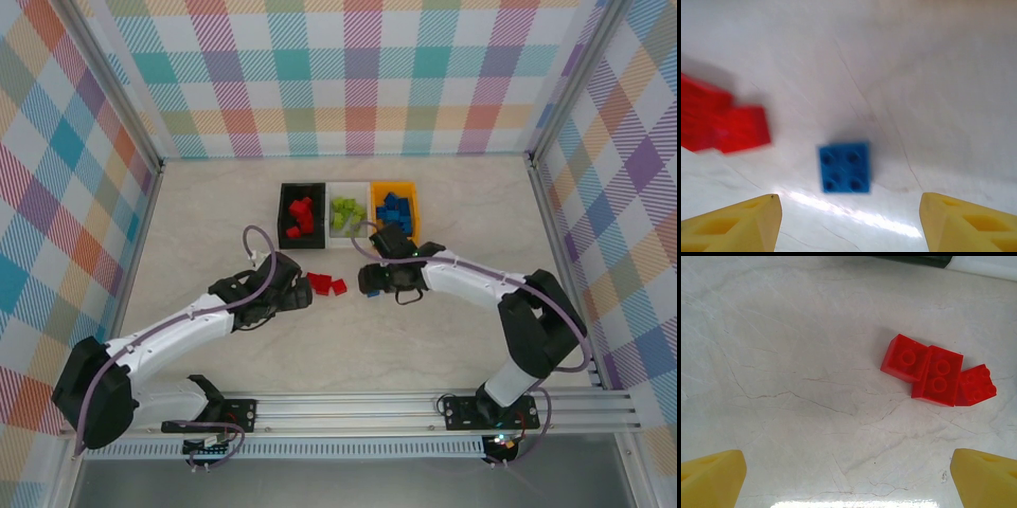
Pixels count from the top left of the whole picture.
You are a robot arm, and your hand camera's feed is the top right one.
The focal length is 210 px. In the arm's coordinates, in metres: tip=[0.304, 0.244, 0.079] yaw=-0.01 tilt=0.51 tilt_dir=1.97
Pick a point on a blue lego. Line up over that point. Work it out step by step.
Blue lego: pixel (844, 167)
Spot straight below the gripper: (862, 183)
Error right in the image ≈ -0.011 m
Error up in the image ≈ 0.009 m
Image right, in the arm's axes = (cos(yaw), sin(yaw)) = (cos(-0.01), sin(-0.01)) = (1.000, -0.010)
Image up, in the arm's axes = (-sin(yaw), cos(yaw)) = (0.010, 1.000)
Move = error right × image right + error up × image up = -0.011 × (1.000, -0.010) + 0.009 × (0.010, 1.000) = (-0.011, 0.009) m
Goal = tip + move = (0.304, 0.244) + (-0.011, 0.009) = (0.293, 0.253) m
Length of the move = √((-0.011)² + 0.009²) = 0.014 m
Lined up before the move (within 0.02 m)? 0.014 < 0.02, so yes
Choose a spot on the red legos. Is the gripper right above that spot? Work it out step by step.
Red legos: pixel (723, 126)
Spot straight below the gripper: (862, 183)
Error right in the image ≈ -0.099 m
Error up in the image ≈ 0.036 m
Image right, in the arm's axes = (cos(yaw), sin(yaw)) = (cos(-0.01), sin(-0.01)) = (1.000, -0.010)
Image up, in the arm's axes = (-sin(yaw), cos(yaw)) = (0.010, 1.000)
Move = error right × image right + error up × image up = -0.099 × (1.000, -0.010) + 0.036 × (0.010, 1.000) = (-0.099, 0.037) m
Goal = tip + move = (0.304, 0.244) + (-0.099, 0.037) = (0.205, 0.281) m
Length of the move = √((-0.099)² + 0.037²) = 0.106 m
Lined up (within 0.02 m)? 0.106 ≥ 0.02, so no
